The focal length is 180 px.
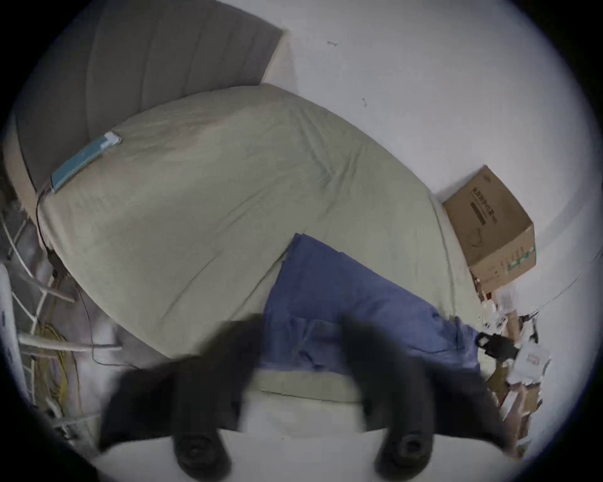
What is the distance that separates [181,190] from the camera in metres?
0.20

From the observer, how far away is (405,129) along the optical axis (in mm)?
819

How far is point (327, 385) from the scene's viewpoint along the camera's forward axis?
0.16 m

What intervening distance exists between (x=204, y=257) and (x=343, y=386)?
0.726 feet

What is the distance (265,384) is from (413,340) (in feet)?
0.81

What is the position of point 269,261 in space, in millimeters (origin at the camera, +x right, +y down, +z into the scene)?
(-39, 24, 211)

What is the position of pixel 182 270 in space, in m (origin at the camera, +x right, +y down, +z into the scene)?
(-0.124, 0.030, 0.157)

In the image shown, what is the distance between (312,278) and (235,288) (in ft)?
0.31

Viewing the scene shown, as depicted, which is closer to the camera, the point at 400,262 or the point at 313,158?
the point at 400,262

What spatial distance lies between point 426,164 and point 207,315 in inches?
53.11

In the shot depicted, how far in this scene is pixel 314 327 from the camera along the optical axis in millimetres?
179

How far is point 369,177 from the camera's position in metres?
0.50

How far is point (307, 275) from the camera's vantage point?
220 millimetres

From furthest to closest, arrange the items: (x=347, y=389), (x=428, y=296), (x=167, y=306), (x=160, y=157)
(x=428, y=296), (x=160, y=157), (x=347, y=389), (x=167, y=306)

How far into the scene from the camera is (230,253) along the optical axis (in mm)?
194

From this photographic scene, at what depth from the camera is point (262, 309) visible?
0.581ft

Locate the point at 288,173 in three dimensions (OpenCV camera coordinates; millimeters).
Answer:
(-25, -131, 323)

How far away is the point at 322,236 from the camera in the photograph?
275 millimetres

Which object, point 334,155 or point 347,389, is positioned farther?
point 334,155

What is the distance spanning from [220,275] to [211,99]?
0.55 meters

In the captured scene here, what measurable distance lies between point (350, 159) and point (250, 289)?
0.49 m

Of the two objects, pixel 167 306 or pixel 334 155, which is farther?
pixel 334 155

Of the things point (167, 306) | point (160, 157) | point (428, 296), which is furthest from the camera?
point (428, 296)
